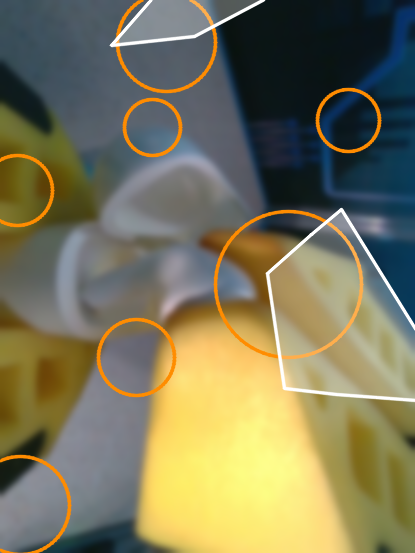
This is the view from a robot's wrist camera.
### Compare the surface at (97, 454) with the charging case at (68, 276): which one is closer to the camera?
the charging case at (68, 276)

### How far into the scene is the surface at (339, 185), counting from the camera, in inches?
roughly 30.1 inches

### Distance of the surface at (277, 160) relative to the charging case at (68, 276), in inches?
roughly 30.6 inches

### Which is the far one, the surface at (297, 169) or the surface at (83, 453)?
the surface at (297, 169)

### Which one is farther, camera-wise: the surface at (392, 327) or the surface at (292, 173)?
the surface at (292, 173)

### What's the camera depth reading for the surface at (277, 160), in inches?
roughly 29.9 inches

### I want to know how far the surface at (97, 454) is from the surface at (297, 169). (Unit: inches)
roughly 26.6 inches

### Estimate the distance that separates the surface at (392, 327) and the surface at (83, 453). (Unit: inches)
roughly 16.9 inches

